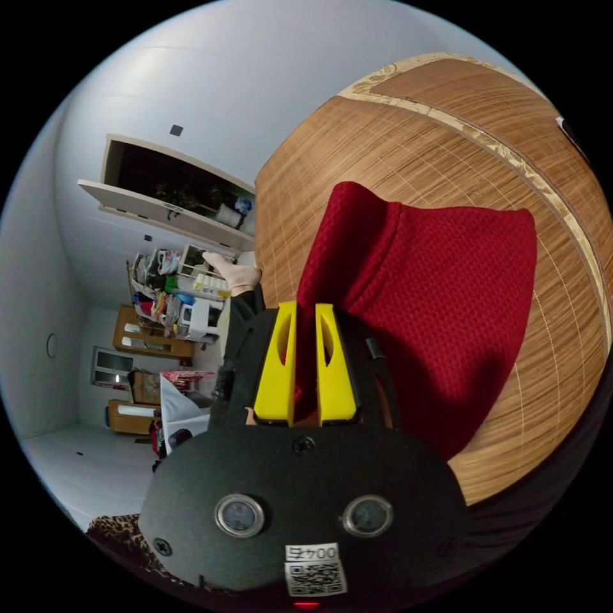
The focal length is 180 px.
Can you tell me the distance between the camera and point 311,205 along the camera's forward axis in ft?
1.579

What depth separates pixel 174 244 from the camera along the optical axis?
1977mm

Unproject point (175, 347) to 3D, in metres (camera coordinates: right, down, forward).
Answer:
(-3.093, 0.855, 3.422)

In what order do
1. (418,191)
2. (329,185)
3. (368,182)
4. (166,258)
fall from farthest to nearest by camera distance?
(166,258), (329,185), (368,182), (418,191)

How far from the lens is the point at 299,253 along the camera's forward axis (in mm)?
476

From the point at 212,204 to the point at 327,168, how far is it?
3211 mm

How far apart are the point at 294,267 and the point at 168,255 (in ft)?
8.028

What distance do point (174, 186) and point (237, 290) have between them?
2998mm

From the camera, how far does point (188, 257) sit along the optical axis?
6.645 feet

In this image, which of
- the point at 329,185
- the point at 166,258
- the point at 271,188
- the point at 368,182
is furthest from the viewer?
the point at 166,258

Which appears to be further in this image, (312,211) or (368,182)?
(312,211)

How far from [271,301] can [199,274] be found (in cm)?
207.2

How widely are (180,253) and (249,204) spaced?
1526mm

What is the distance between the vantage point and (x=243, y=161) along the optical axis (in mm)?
1253

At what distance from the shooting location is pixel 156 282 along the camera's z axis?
1.929 m

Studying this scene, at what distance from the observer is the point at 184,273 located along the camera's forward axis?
2.055m

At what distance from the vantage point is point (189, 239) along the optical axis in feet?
6.542

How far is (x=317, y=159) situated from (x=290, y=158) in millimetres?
280

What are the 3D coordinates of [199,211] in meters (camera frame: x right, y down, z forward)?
(-1.930, -1.748, 2.525)

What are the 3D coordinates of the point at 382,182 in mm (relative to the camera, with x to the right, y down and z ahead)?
(165, -282, 315)

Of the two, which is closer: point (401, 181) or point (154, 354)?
point (401, 181)

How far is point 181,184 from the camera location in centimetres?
201.4

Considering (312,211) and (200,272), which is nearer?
(312,211)
